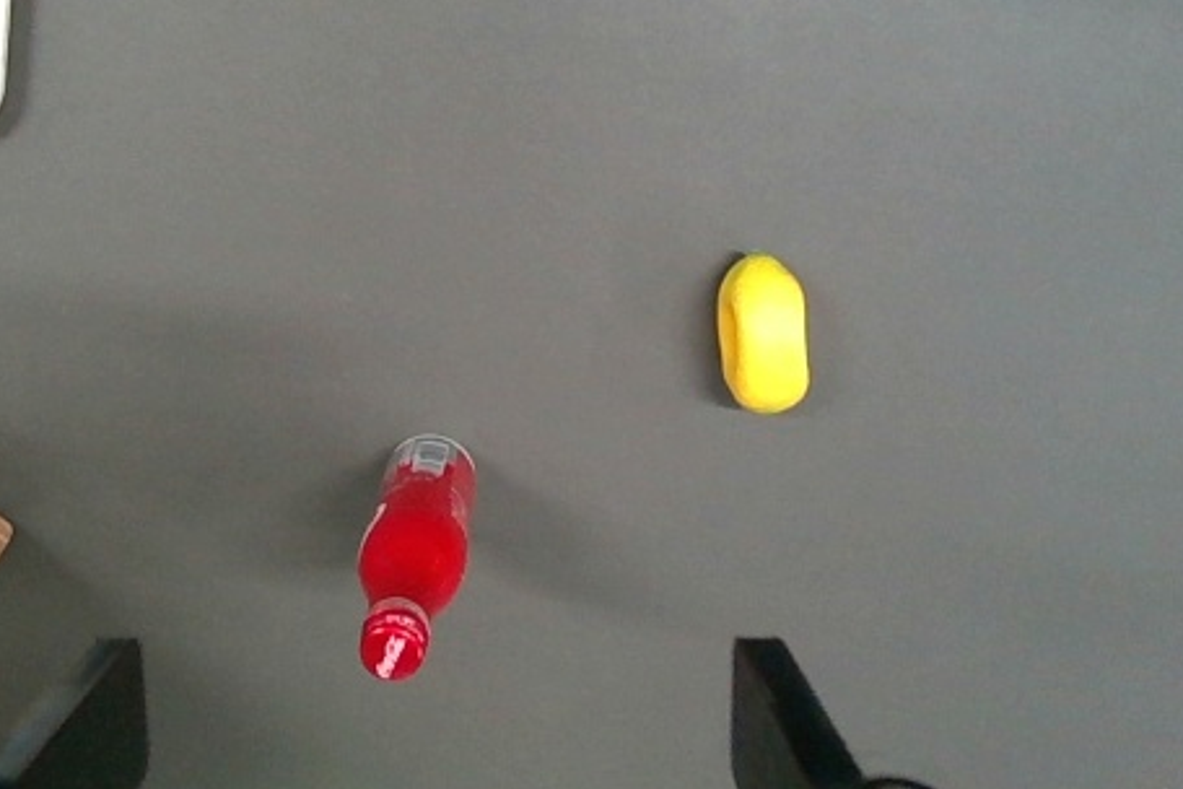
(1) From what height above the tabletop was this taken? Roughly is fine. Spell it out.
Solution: five hundred fifty-three millimetres
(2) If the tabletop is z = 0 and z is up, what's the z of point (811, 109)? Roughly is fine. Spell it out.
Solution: zero millimetres
